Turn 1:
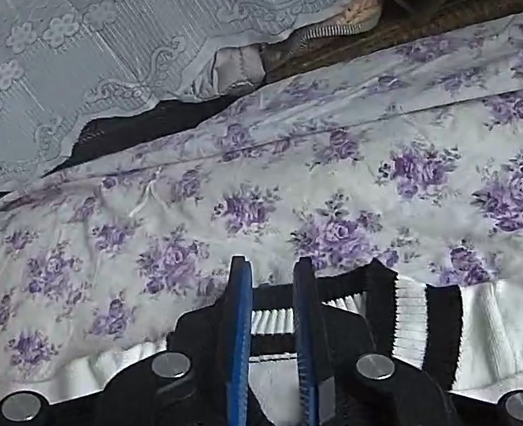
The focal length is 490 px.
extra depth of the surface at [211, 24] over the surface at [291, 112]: 7.5 cm
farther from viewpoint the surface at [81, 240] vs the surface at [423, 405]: the surface at [81, 240]
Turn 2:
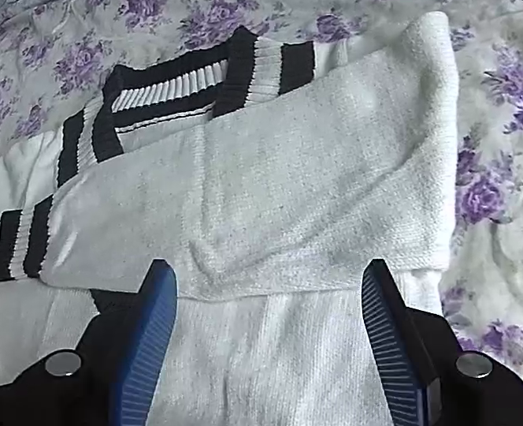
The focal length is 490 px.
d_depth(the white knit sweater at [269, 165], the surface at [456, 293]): 7.5 cm
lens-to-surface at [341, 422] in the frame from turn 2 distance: 19.3 cm
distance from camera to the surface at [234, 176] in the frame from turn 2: 27.8 cm
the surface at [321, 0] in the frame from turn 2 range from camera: 34.1 cm
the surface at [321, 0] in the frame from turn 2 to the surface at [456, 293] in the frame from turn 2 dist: 24.5 cm
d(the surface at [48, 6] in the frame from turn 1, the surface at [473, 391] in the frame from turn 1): 60.1 cm
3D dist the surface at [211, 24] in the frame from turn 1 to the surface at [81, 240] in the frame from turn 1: 29.2 cm
